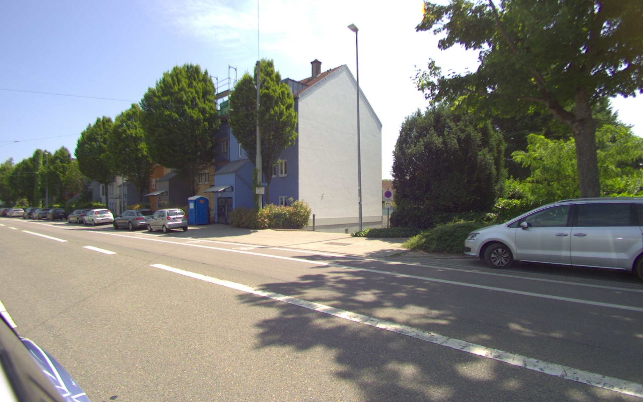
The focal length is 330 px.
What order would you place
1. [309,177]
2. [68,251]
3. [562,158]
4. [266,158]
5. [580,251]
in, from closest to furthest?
[580,251] → [68,251] → [562,158] → [266,158] → [309,177]

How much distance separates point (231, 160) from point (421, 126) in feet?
56.0

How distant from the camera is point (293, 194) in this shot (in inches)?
970

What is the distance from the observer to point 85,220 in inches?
1283

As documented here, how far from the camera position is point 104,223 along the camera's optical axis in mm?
31473

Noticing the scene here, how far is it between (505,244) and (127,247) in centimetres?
1241

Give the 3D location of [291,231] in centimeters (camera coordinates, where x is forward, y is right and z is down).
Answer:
(2168, -159, 198)

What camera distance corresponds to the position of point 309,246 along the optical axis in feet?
44.3

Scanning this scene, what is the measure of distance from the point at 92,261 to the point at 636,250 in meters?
12.6

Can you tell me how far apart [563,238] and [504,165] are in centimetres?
992

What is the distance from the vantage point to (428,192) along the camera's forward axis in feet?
52.4

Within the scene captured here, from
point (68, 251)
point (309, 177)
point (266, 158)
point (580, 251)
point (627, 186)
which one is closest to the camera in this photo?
point (580, 251)

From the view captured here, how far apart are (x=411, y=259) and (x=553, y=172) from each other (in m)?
6.74

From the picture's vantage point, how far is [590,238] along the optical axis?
23.2ft

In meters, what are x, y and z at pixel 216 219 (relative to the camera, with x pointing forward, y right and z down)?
(26.95, -8.04, 1.56)

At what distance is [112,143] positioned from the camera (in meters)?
35.2

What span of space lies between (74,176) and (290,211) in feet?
134

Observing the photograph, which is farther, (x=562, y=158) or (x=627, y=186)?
(x=627, y=186)

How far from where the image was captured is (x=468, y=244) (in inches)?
354

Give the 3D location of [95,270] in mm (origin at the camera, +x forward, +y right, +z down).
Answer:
(7797, -5144, 1596)

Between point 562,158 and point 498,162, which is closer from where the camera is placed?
point 562,158

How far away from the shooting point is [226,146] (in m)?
32.2

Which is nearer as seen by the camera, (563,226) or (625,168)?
(563,226)
